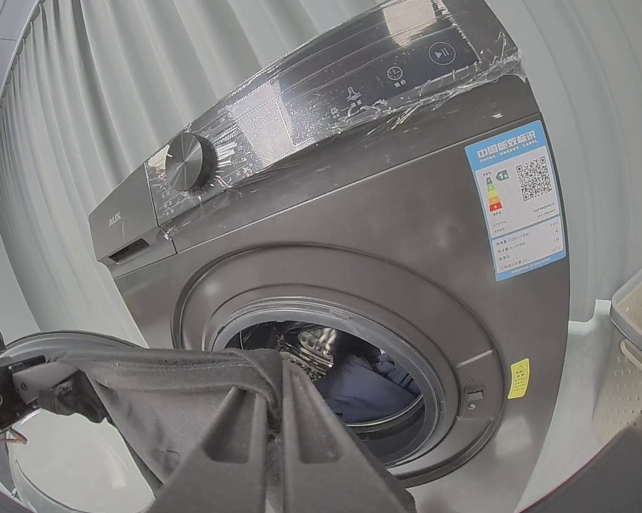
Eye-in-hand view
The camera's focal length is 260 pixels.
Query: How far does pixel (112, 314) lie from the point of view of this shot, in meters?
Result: 1.253 meters
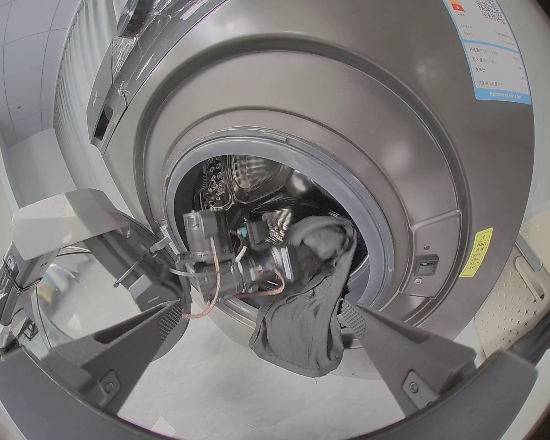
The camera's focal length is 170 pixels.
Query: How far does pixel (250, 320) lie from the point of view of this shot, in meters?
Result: 0.355 meters
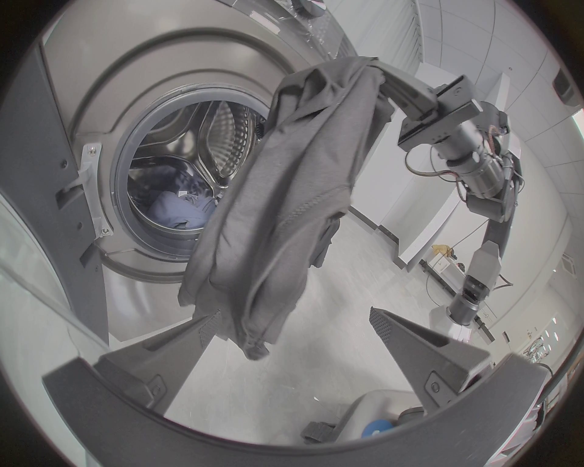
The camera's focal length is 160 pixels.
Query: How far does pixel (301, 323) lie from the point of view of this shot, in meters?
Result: 0.623 meters
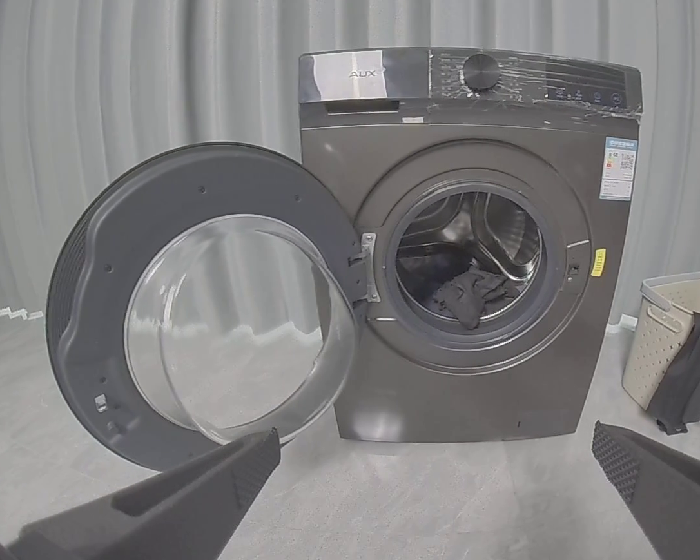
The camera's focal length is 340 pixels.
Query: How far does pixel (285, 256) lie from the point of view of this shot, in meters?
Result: 0.461 meters
